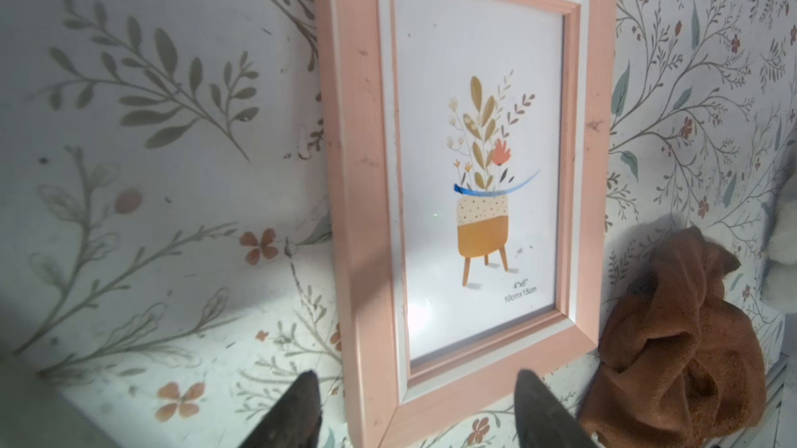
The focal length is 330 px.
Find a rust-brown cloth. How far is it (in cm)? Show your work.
Position in the image: (678, 389)
Opposite edges: (613, 311), (761, 415)
Apparent size = √((761 − 613)² + (415 − 311)²) = 181 px
Physical size ≈ 11.8 cm
Depth = focal length × physical size / apparent size = 330 × 11.8 / 181 = 21.5 cm
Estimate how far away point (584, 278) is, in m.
0.186
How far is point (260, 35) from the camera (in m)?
0.106
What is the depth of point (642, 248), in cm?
24.0
